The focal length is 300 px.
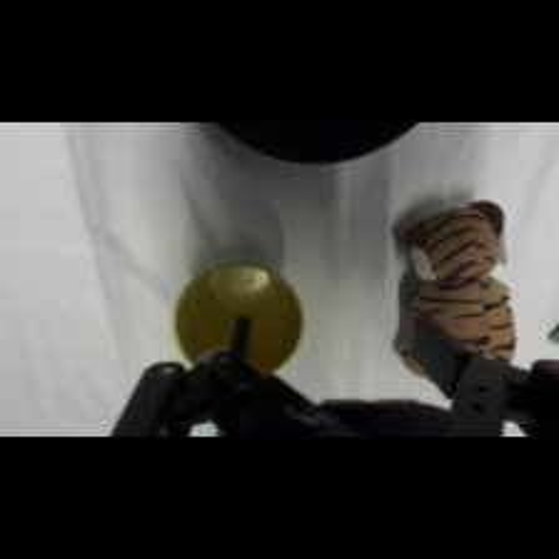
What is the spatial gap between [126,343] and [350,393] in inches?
8.59

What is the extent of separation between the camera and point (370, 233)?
0.254m

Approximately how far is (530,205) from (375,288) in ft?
0.481

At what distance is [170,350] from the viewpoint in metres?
0.276

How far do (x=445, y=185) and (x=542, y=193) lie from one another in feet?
0.285

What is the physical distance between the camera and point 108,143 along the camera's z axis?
0.726 feet

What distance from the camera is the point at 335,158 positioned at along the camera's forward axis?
17.8cm

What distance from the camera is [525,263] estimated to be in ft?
0.894

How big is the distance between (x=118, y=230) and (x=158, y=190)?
0.046 meters

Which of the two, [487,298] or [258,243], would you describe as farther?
[258,243]

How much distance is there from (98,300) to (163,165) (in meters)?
0.127

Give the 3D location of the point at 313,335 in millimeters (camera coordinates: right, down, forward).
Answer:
(30, 49, 279)

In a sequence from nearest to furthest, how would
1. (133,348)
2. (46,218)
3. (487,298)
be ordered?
(487,298)
(46,218)
(133,348)

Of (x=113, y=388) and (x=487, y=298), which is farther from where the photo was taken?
(x=113, y=388)

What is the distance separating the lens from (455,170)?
24.3 centimetres

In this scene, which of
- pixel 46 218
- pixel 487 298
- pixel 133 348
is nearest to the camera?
pixel 487 298

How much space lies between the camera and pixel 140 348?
0.273 m

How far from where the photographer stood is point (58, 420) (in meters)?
0.291

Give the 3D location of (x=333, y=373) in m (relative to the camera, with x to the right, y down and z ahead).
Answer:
(0.051, 0.087, 0.293)

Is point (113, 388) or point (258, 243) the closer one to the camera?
point (258, 243)

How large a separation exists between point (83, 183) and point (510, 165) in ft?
1.105

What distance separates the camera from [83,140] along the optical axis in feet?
0.720

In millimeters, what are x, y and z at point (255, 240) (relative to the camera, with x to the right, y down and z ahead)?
(-21, -35, 250)
